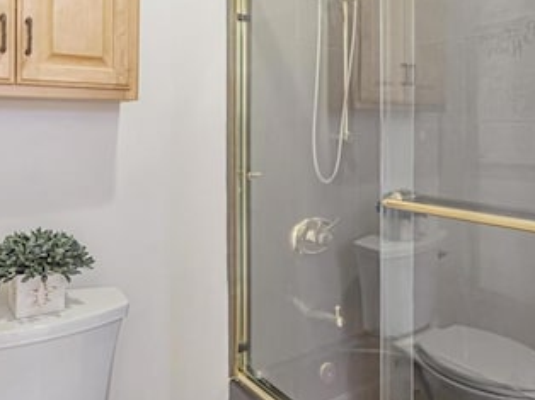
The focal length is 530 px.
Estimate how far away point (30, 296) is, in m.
1.30
